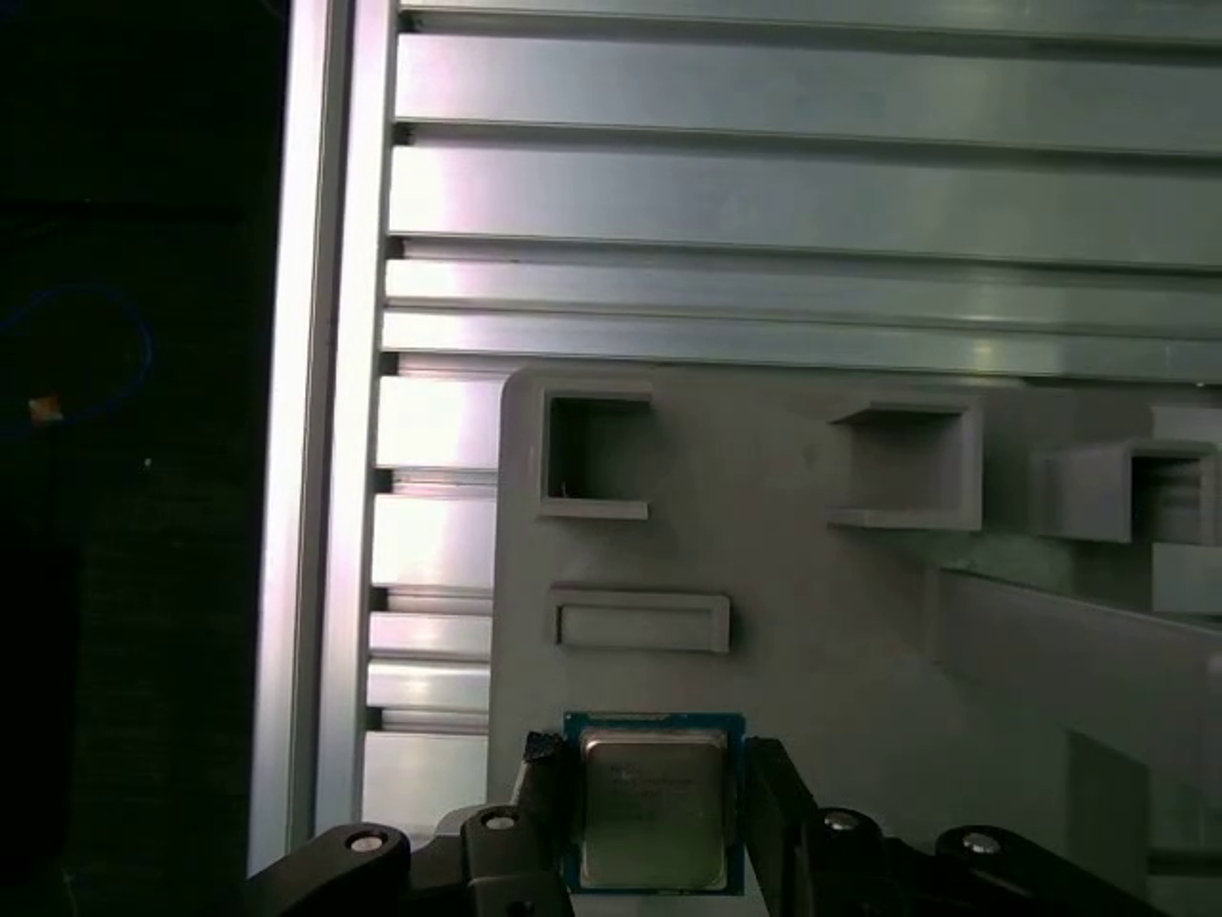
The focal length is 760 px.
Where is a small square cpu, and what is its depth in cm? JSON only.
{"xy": [659, 774], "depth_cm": 14.2}
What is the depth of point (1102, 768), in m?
0.248
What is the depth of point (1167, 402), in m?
0.258
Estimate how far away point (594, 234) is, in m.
0.258
